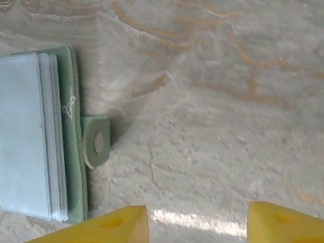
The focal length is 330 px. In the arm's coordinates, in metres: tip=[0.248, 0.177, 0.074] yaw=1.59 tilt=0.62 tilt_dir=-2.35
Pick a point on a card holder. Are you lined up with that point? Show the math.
Card holder: at (16, 137)
Where the gripper would land if lowered straight down: (257, 171)
Error right in the picture ≈ -0.139 m
Error up in the picture ≈ 0.012 m
Picture right, in the arm's axes = (cos(yaw), sin(yaw)) = (cos(1.59), sin(1.59)) = (-0.019, 1.000)
Picture up, in the arm's axes = (-sin(yaw), cos(yaw)) = (-1.000, -0.019)
Move = error right · picture right + error up · picture up = -0.139 · (-0.019, 1.000) + 0.012 · (-1.000, -0.019) = (-0.009, -0.139) m
New position = tip + move = (0.248, 0.177) + (-0.009, -0.139) = (0.239, 0.038) m
Length of the move = √((-0.009)² + (-0.139)²) = 0.139 m
Lined up (within 0.02 m)? 0.139 ≥ 0.02, so no
